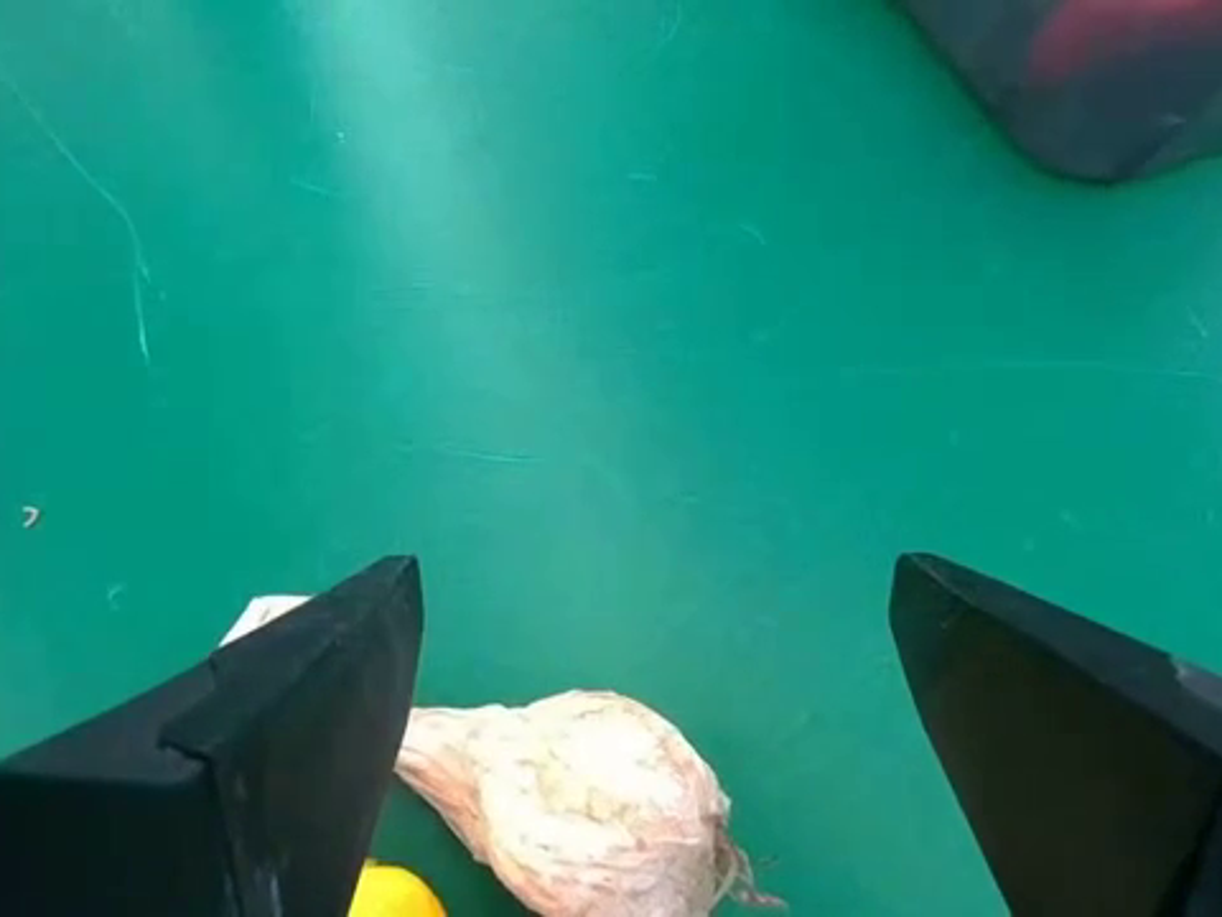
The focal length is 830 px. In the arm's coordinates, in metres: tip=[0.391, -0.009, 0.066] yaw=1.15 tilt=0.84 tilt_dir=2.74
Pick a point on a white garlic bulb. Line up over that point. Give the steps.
White garlic bulb: at (571, 796)
Going straight down, the gripper lands at: (638, 681)
Gap right in the picture ≈ -0.011 m
Gap up in the picture ≈ -0.019 m
Picture right, in the arm's axes = (cos(yaw), sin(yaw)) = (cos(1.15), sin(1.15)) = (0.408, 0.913)
Picture up, in the arm's axes = (-sin(yaw), cos(yaw)) = (-0.913, 0.408)
Move = gap right · picture right + gap up · picture up = -0.011 · (0.408, 0.913) + (-0.019) · (-0.913, 0.408) = (0.013, -0.018) m
New position = tip + move = (0.391, -0.009) + (0.013, -0.018) = (0.404, -0.027) m
Distance to move = √(0.013² + (-0.018)²) = 0.022 m
Lined up to begin with (within 0.02 m)? 0.022 ≥ 0.02, so no
